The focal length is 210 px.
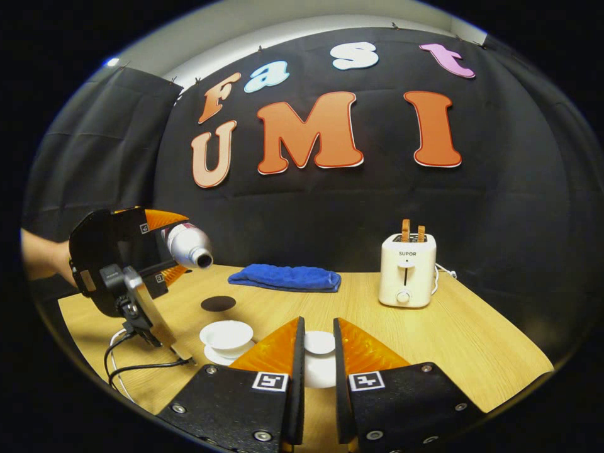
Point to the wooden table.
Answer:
(465, 352)

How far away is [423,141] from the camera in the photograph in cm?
44.6

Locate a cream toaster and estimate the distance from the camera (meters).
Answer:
(408,270), 0.346 meters

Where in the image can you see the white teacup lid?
(320, 343)

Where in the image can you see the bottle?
(189, 245)

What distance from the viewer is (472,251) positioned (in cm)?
44.1

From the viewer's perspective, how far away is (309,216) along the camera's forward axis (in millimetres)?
647

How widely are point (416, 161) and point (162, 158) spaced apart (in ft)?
4.183

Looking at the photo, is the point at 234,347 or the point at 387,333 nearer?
the point at 234,347

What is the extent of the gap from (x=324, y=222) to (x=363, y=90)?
1.729ft

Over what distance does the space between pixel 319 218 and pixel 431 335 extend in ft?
1.603

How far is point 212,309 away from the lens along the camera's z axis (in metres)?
0.420

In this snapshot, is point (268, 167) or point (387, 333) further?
point (268, 167)

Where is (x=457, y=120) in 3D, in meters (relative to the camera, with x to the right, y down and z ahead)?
(0.447, -0.363, 0.374)

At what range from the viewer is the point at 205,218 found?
0.830 m

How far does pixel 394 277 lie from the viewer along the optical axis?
1.206ft

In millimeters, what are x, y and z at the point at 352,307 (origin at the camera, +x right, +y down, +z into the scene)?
(112, 211, 412)

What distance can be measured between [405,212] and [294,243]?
0.380 metres

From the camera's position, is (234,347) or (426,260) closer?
(234,347)

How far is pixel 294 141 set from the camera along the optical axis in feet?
2.037

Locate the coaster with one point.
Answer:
(218,304)

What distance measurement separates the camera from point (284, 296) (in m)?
0.505

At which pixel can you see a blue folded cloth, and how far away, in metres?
(285,277), 0.593 metres
